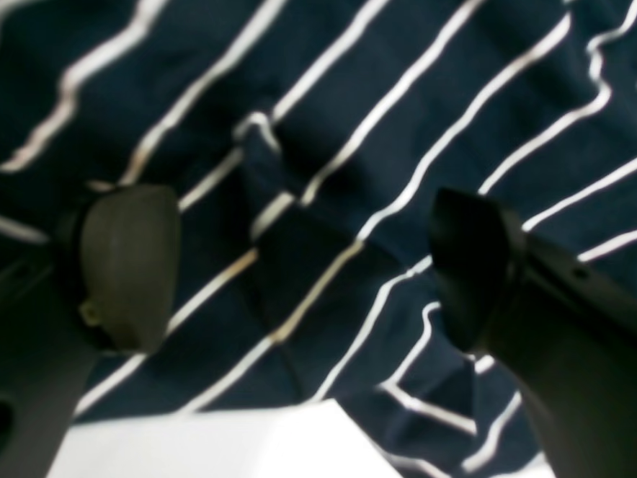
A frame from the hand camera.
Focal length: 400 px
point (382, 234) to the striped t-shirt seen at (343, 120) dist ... 4.3 cm
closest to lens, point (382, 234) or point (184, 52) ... point (184, 52)
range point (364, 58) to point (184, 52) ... 5.7 cm
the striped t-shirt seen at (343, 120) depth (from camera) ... 13.0 cm
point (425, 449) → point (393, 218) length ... 10.0 cm
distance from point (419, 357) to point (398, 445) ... 4.1 cm
